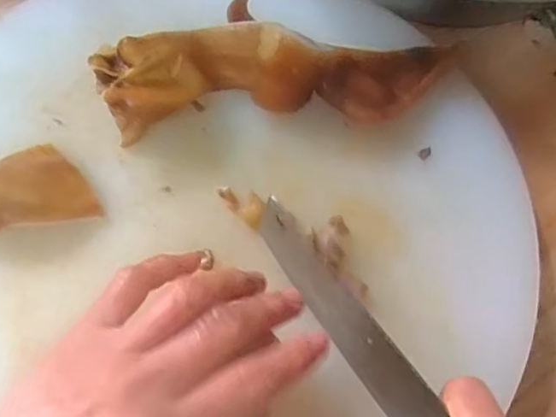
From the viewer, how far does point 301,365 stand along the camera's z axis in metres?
0.245

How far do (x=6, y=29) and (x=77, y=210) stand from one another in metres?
0.158

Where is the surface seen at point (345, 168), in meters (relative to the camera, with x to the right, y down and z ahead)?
(0.045, -0.026, 0.369)

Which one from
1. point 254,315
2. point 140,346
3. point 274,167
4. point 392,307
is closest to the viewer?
point 140,346

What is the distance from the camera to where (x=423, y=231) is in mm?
354

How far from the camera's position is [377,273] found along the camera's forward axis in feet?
1.106

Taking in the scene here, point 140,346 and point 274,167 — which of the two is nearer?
point 140,346

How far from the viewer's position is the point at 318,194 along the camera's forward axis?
357 mm

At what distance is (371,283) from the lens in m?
0.333

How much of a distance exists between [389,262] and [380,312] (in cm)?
3.2

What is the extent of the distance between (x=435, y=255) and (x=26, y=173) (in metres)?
0.254

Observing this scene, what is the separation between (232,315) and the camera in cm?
24.2

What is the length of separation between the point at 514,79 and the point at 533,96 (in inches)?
0.75

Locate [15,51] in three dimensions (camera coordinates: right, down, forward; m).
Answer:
(-0.184, -0.110, 0.378)

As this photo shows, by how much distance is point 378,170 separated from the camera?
0.368 m

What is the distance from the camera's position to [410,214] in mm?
359

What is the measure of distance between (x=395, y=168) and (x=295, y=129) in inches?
2.83

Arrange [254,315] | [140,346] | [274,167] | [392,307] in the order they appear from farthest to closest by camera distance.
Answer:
[274,167]
[392,307]
[254,315]
[140,346]

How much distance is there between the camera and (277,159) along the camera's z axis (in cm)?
36.7

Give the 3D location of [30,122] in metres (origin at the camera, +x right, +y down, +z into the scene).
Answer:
(-0.165, -0.057, 0.359)

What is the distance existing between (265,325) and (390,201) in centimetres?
14.6

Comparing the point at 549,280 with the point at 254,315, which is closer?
the point at 254,315
